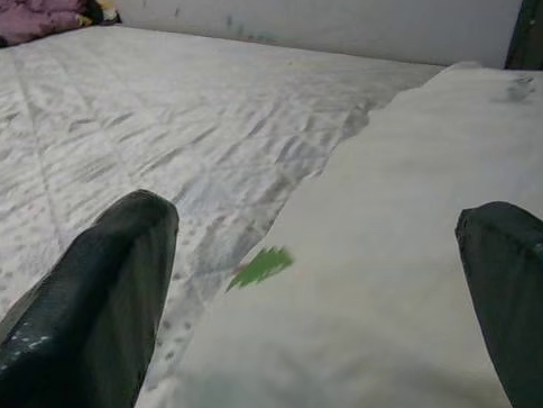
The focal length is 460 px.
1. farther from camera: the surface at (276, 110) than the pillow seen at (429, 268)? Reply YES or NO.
YES.
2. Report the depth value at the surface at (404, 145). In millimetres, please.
Approximately 292 millimetres.
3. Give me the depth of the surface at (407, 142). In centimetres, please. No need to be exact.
Approximately 30 centimetres.
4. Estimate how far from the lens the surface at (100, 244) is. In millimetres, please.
Approximately 72 millimetres.
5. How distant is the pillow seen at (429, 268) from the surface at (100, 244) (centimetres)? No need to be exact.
Approximately 17 centimetres.
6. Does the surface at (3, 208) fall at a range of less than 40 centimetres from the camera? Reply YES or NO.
NO.
